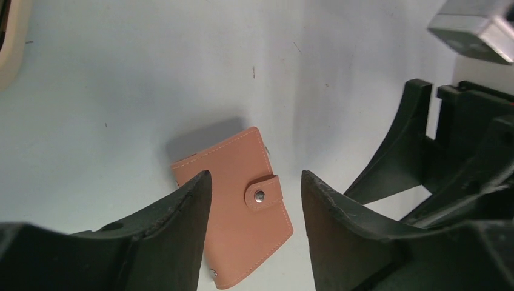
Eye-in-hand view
Question: Tool tip moves 2 inches along its heading. Still short of the round metal snap button @ (259, 194) afterwards?
A. Yes
B. No
Answer: B. No

Question: Could you tell me how far to the left or right the card holder @ (248, 227) is from the fingers?
Answer: 0.2 inches left

Question: The round metal snap button @ (259, 194), left or right of the fingertips, and how much?
Answer: 0.1 inches right

Question: Give me the depth of the card holder @ (248, 227).
A. 8.0 inches
B. 5.6 inches
C. 3.9 inches
Answer: A. 8.0 inches

